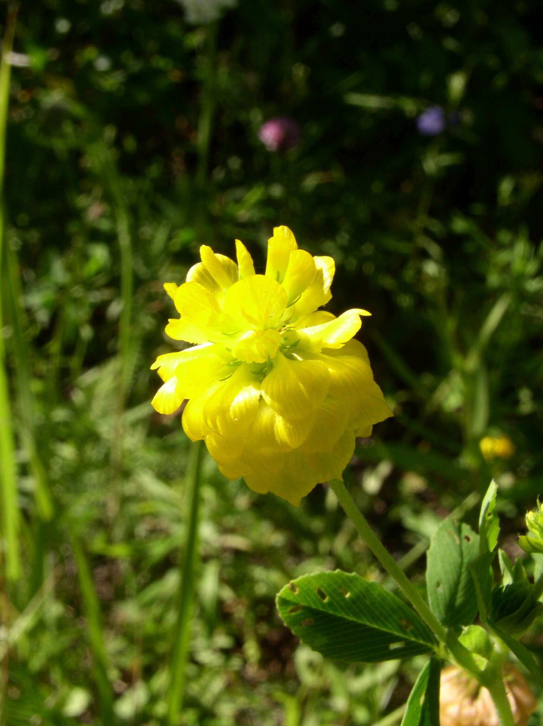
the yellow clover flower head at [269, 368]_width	0.6 inches.
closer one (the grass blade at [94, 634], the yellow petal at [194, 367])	The yellow petal.
